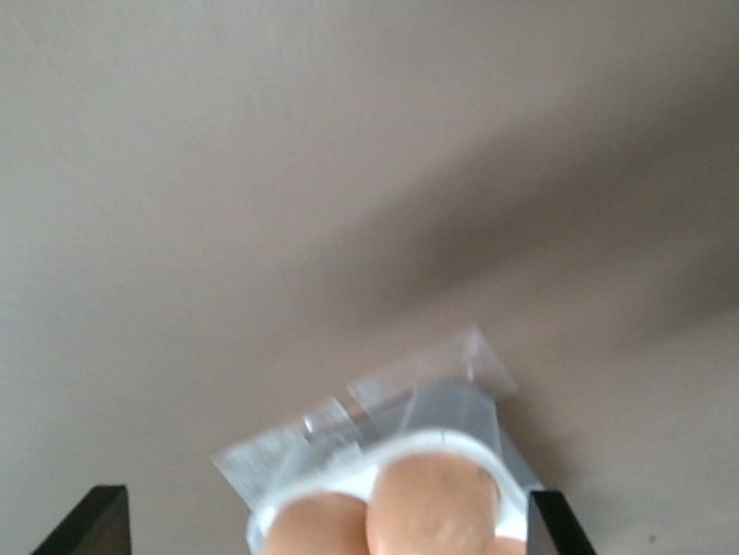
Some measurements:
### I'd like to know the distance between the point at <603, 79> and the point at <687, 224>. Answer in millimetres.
about 54 millimetres

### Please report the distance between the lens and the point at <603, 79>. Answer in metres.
about 0.196 metres

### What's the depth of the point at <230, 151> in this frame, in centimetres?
about 22.7 centimetres

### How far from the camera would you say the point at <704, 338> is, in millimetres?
about 227 millimetres

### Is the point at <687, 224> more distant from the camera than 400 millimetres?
no

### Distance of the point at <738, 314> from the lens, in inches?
about 8.7 inches

